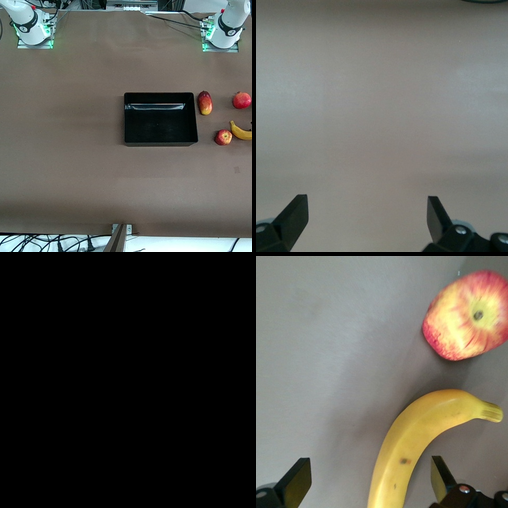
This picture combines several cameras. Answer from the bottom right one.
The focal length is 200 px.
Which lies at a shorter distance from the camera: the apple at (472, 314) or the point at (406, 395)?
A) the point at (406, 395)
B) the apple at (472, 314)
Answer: B) the apple at (472, 314)
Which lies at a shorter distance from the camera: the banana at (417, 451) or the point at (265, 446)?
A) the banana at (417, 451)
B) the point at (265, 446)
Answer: A) the banana at (417, 451)
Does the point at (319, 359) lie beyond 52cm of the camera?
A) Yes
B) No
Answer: B) No
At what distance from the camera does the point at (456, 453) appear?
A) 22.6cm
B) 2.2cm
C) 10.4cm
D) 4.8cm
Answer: A) 22.6cm
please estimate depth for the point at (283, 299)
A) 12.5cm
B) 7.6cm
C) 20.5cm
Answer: C) 20.5cm
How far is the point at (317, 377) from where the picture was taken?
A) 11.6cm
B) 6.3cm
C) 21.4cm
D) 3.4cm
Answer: C) 21.4cm
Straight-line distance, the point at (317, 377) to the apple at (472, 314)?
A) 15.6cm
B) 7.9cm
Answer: A) 15.6cm
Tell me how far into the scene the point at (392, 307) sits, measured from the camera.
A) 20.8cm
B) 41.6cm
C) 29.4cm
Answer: A) 20.8cm
